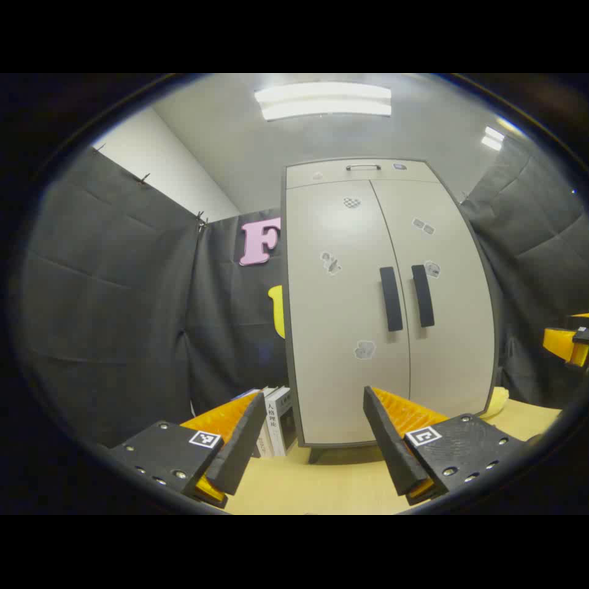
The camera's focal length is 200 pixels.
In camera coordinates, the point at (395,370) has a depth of 356 millimeters.
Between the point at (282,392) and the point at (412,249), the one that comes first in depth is the point at (412,249).
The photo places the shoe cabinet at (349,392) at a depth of 375 millimeters.
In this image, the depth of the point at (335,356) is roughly 402 millimeters.
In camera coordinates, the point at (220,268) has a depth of 1125 millimeters.
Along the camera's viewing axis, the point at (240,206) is 2635 millimeters out.
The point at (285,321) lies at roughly 450 millimeters from the camera.
